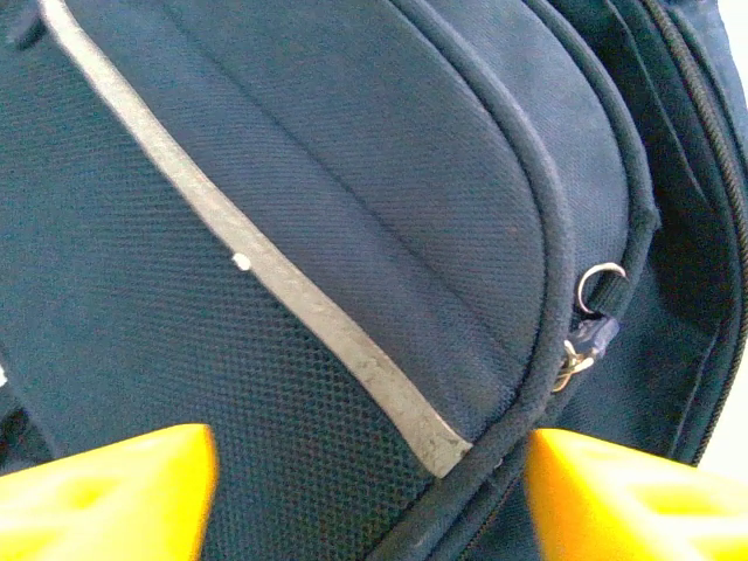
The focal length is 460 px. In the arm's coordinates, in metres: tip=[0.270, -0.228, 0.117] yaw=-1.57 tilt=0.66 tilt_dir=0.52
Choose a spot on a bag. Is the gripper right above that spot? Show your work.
Bag: pixel (357, 236)
Where the gripper would land: (372, 450)
Error right in the image ≈ -0.002 m
Error up in the image ≈ 0.044 m
Image right, in the arm's axes = (cos(yaw), sin(yaw)) = (cos(-1.57), sin(-1.57)) = (0.001, -1.000)
Image up, in the arm's axes = (-sin(yaw), cos(yaw)) = (1.000, 0.001)
Move = error right × image right + error up × image up = -0.002 × (0.001, -1.000) + 0.044 × (1.000, 0.001) = (0.044, 0.002) m
Goal = tip + move = (0.270, -0.228) + (0.044, 0.002) = (0.314, -0.226) m
Distance to move = √(0.044² + 0.002²) = 0.044 m
Lined up (within 0.02 m)? 0.044 ≥ 0.02, so no
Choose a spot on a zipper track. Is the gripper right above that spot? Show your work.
Zipper track: pixel (686, 64)
Where the gripper would land: (372, 450)
Error right in the image ≈ 0.069 m
Error up in the image ≈ 0.090 m
Image right, in the arm's axes = (cos(yaw), sin(yaw)) = (cos(-1.57), sin(-1.57)) = (0.001, -1.000)
Image up, in the arm's axes = (-sin(yaw), cos(yaw)) = (1.000, 0.001)
Move = error right × image right + error up × image up = 0.069 × (0.001, -1.000) + 0.090 × (1.000, 0.001) = (0.090, -0.069) m
Goal = tip + move = (0.270, -0.228) + (0.090, -0.069) = (0.360, -0.297) m
Distance to move = √(0.090² + (-0.069)²) = 0.113 m
Lined up (within 0.02 m)? 0.113 ≥ 0.02, so no
